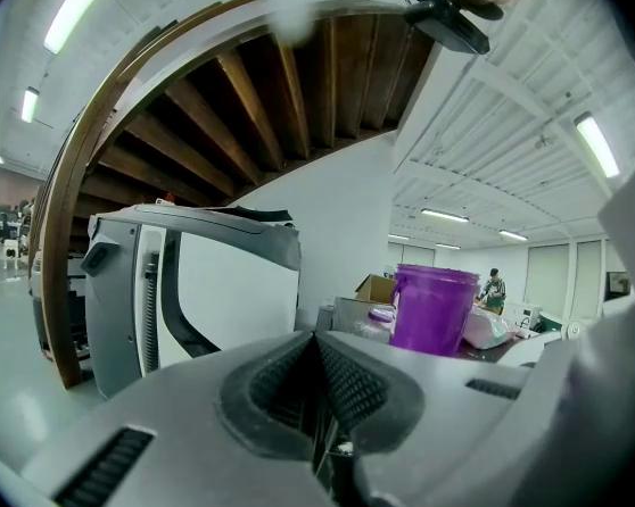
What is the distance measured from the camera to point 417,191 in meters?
2.992

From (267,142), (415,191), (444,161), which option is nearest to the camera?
(267,142)

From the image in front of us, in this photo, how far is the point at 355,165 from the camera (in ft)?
5.193

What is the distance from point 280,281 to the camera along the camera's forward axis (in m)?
0.386

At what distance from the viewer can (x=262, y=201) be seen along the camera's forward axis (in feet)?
5.203

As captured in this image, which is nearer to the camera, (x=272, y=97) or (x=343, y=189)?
(x=272, y=97)

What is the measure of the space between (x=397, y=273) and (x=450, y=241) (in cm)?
549.0

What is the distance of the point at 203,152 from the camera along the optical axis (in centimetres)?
98.1

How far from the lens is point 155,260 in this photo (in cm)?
27.7

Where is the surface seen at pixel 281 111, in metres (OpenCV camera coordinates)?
(-0.233, -0.948, 0.932)

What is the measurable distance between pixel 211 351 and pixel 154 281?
0.633ft

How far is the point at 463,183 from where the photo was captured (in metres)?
2.221

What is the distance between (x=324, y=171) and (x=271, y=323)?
5.091 ft

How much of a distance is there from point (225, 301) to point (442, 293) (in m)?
0.393

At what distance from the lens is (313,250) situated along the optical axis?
1.652 meters

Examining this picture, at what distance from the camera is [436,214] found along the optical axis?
3.317 metres

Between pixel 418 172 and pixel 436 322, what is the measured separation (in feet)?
9.131

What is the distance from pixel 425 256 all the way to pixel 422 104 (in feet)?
15.554

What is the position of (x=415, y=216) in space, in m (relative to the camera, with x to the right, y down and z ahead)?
(2.326, -0.861, 3.713)

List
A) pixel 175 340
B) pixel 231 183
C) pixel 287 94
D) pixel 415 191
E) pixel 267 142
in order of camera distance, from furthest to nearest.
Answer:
pixel 415 191 → pixel 231 183 → pixel 267 142 → pixel 287 94 → pixel 175 340

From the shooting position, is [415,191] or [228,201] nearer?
[228,201]

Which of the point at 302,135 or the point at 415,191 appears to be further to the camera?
the point at 415,191

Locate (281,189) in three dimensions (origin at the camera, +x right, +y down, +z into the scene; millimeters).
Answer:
(-345, -625, 1579)
